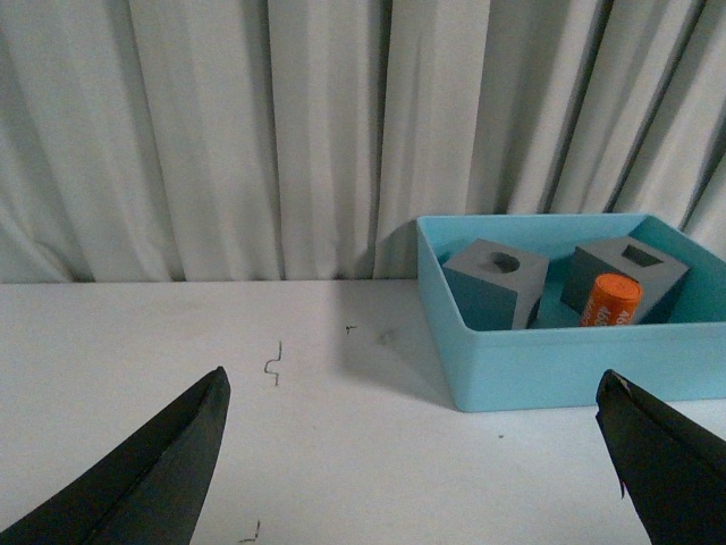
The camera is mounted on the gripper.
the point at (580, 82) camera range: 51 centimeters
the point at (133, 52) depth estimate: 46 centimeters
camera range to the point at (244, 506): 35 centimeters
